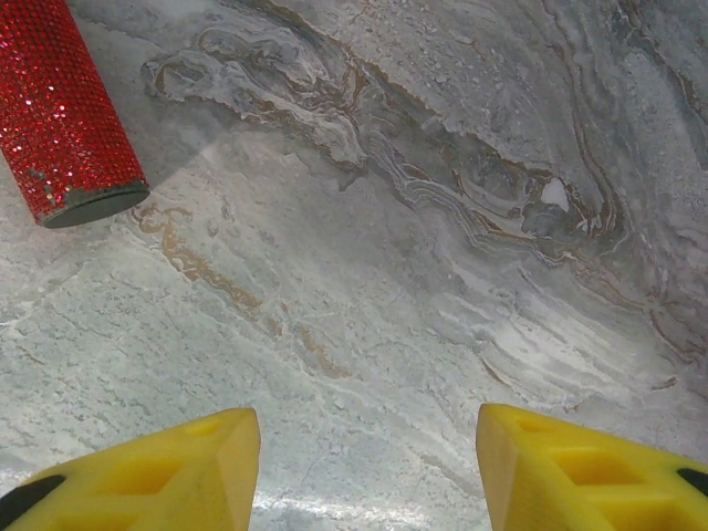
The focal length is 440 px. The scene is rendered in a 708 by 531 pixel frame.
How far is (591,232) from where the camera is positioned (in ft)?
0.88

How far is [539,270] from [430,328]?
7.8 centimetres

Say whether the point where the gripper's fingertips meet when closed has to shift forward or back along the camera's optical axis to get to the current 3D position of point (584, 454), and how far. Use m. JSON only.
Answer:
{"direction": "back", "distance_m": 0.023}

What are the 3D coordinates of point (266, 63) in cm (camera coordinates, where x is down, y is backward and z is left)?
(-9.5, -20.2, 4.4)

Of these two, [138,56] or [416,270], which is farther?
[416,270]

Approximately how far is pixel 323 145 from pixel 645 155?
22.5cm

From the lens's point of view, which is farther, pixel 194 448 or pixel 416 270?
pixel 416 270

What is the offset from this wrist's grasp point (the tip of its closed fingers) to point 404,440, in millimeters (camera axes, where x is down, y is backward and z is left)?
(52, -123, -21)

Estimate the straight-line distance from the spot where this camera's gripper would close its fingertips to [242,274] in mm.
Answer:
118

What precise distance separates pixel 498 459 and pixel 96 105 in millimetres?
164

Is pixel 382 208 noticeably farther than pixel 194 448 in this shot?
Yes

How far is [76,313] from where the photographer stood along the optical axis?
17.0 centimetres

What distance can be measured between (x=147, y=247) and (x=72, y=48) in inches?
2.98

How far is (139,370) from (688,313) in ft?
1.11

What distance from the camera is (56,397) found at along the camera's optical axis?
0.546ft

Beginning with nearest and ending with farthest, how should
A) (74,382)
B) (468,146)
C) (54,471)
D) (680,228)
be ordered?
(54,471)
(74,382)
(468,146)
(680,228)

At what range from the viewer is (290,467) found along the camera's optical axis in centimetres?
19.6

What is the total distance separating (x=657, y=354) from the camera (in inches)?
11.13

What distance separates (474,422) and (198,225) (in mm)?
171

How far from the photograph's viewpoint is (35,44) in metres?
0.14

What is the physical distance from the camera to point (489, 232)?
241 millimetres

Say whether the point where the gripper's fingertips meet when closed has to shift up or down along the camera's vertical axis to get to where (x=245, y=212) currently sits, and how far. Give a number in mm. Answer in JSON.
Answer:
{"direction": "up", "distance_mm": 59}

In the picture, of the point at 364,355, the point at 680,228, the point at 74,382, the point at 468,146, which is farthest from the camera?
the point at 680,228

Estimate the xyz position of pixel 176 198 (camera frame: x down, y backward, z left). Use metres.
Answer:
(-0.029, -0.185, 0.078)

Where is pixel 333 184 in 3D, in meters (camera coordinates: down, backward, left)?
(-0.040, -0.211, 0.013)

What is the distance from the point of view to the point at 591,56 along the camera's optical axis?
0.906 feet

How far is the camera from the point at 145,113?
0.599 feet
